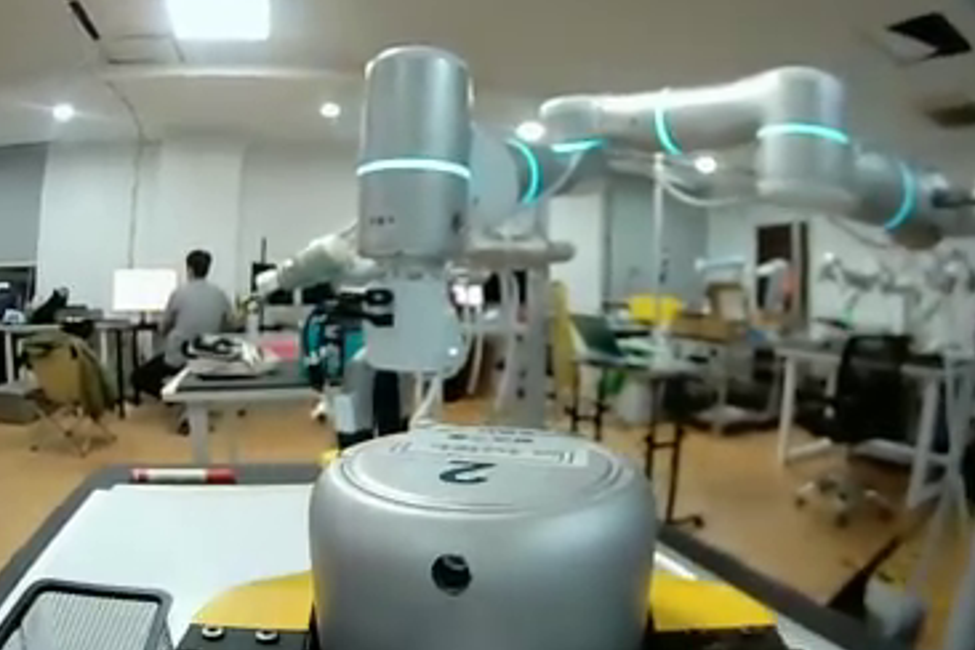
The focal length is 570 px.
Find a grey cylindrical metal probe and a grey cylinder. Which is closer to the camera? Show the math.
Grey cylindrical metal probe: pixel (483, 555), depth ~ 6.3 cm
Grey cylinder: pixel (416, 126), depth ~ 44.4 cm
Comparison: 6.3 < 44.4
Closer: grey cylindrical metal probe
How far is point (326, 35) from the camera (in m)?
3.113
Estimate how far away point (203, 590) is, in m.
0.381
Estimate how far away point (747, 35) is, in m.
2.785
